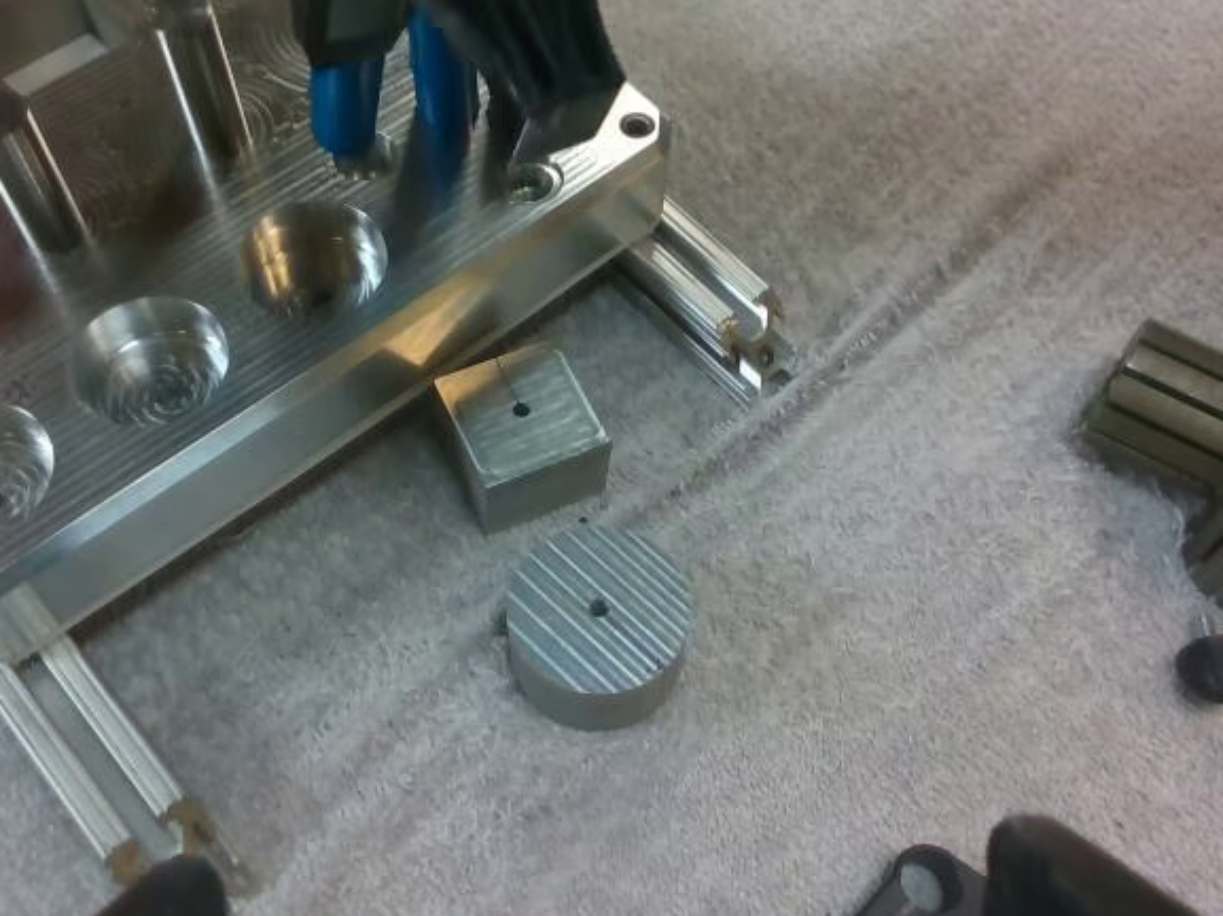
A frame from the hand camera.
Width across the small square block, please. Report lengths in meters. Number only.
0.04
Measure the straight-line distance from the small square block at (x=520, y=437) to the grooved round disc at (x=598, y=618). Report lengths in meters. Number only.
0.06
